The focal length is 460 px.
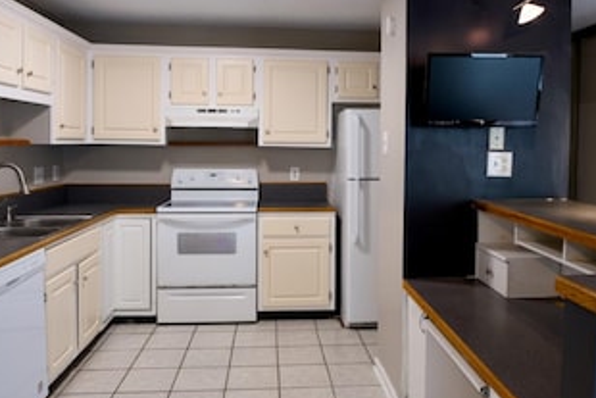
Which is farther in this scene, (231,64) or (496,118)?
(231,64)

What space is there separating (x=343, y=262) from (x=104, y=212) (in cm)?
190

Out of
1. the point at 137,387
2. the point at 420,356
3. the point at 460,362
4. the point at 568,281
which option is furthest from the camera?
the point at 137,387

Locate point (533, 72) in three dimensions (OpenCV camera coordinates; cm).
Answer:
(111, -60, 205)

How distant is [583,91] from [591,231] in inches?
137

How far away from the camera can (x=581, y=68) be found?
4.19m

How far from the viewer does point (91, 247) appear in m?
3.23

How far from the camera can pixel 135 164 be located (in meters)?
4.18

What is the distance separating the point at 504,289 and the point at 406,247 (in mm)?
501

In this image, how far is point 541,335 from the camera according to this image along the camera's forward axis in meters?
1.59

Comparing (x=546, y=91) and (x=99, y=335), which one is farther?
(x=99, y=335)

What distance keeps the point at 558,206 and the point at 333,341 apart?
200cm

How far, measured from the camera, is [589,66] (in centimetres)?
409

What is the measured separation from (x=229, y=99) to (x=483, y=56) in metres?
2.29

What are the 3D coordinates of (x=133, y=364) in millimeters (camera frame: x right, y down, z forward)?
(-1067, 1062, 3130)

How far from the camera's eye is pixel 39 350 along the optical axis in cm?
250

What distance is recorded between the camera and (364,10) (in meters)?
3.47

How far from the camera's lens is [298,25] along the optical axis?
399 cm

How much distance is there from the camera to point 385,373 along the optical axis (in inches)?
109

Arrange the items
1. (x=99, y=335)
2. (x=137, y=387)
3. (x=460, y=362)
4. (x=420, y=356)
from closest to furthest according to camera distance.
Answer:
(x=460, y=362), (x=420, y=356), (x=137, y=387), (x=99, y=335)

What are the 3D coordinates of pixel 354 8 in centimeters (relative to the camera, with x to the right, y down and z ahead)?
(45, -150, 343)

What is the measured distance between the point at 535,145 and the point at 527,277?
2.44 feet

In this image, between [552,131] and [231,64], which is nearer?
[552,131]
